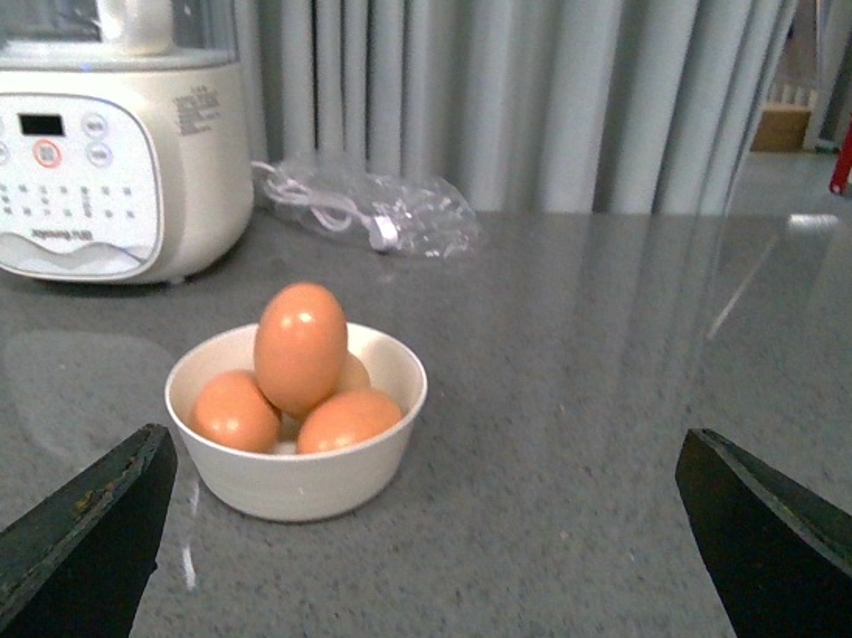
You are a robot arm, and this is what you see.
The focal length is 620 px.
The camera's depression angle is 25 degrees.
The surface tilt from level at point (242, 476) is 74 degrees.
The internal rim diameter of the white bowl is 11.2 centimetres.
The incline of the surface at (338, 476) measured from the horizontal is 74 degrees.
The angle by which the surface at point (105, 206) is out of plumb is 1 degree.
